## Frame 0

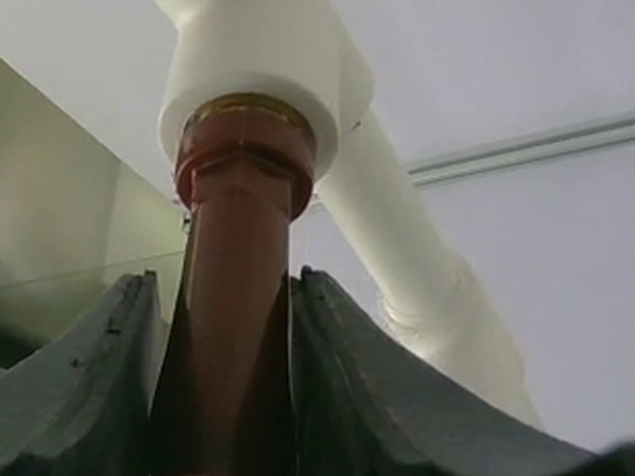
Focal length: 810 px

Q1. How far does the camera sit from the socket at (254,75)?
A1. Its depth is about 15.5 cm.

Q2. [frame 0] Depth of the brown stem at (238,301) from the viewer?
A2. I'd say 12.8 cm.

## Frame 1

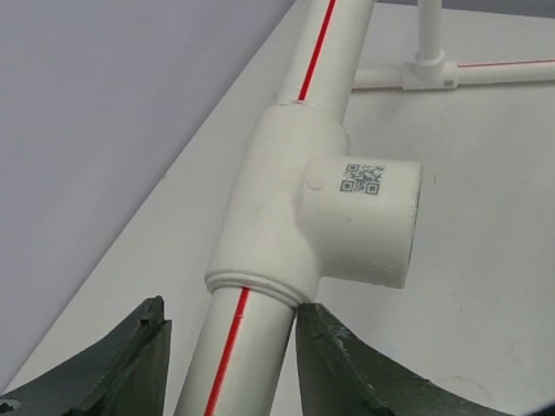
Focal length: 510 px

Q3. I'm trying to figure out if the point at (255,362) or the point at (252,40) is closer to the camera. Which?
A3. The point at (255,362) is nearer.

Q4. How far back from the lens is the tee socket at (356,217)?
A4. The tee socket at (356,217) sits about 12.5 cm away.

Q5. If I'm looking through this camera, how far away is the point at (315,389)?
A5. Maybe 10.4 cm.

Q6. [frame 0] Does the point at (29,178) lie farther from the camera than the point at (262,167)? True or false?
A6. true

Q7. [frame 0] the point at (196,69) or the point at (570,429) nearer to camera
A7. The nearer one is the point at (196,69).

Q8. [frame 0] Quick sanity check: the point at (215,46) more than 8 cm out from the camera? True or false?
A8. true

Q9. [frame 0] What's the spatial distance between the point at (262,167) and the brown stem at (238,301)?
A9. Straight line: 3.3 cm.

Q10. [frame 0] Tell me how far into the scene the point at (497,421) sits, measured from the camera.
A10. 8.0 cm, roughly.

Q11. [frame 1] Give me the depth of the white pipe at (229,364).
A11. The camera is 11.5 cm from the white pipe at (229,364).

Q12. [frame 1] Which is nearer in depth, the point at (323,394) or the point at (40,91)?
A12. That would be the point at (323,394).

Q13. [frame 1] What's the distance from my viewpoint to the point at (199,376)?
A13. 11.6 cm from the camera.

